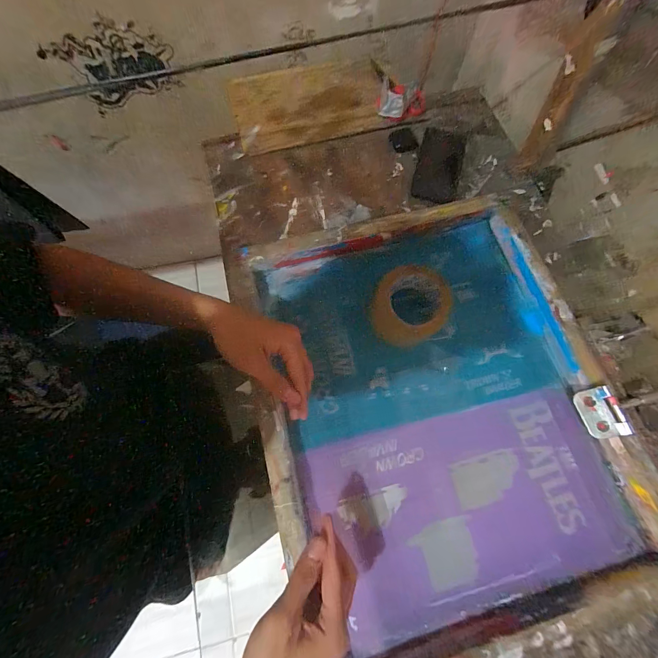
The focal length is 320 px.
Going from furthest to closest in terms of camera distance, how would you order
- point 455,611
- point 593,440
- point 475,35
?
point 475,35, point 593,440, point 455,611

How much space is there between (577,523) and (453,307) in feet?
0.994

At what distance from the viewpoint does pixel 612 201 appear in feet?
1.584

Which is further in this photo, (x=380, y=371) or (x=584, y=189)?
(x=584, y=189)

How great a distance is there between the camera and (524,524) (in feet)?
1.263

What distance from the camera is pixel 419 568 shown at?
0.376 m

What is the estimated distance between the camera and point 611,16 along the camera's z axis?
399mm

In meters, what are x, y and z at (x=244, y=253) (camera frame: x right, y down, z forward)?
(-0.124, -0.111, 0.466)

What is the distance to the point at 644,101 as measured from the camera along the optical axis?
0.415m

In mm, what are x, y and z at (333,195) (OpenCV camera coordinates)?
(8, -232, 550)

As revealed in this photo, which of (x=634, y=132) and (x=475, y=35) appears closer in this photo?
(x=634, y=132)

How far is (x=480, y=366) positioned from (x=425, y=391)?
90 mm

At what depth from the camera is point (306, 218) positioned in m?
0.534

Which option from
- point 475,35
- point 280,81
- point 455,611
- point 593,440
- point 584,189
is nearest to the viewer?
point 455,611

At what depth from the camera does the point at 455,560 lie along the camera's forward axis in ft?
1.240

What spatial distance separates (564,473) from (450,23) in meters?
0.765

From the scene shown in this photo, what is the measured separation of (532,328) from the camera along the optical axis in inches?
18.02

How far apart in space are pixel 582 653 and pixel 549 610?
0.225 ft

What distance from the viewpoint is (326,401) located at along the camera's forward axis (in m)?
0.435

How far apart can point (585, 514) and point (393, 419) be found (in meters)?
0.252

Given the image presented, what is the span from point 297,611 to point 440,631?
200 mm

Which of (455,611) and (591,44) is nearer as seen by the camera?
(455,611)

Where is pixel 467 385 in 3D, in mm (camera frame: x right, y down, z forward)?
(194, 80, 446)
